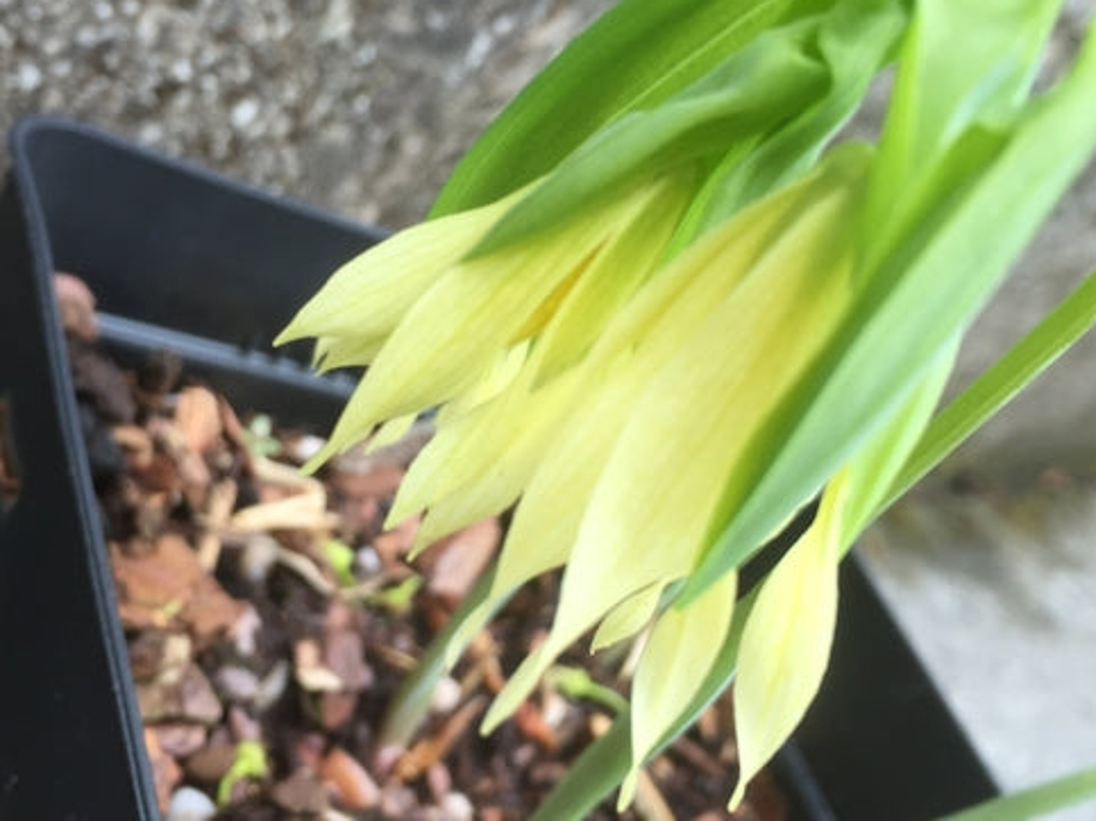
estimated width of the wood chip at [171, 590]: 1.3 centimetres
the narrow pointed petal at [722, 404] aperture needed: 1.0 centimetres
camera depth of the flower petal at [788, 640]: 20.4 centimetres
